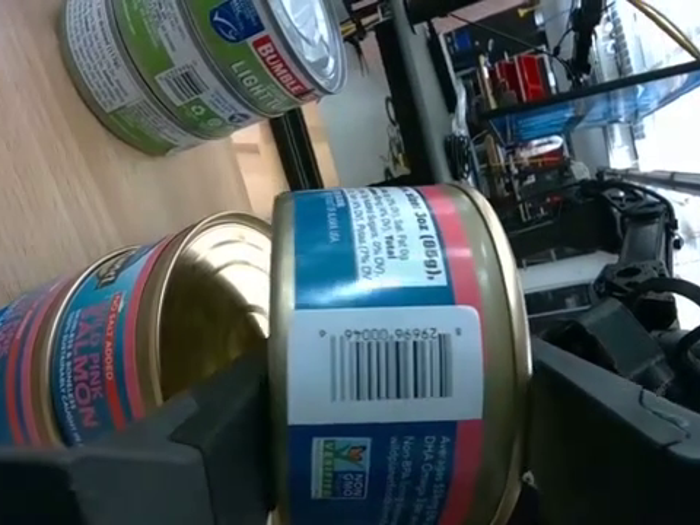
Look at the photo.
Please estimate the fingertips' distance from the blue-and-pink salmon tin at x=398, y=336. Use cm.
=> 3.1 cm.
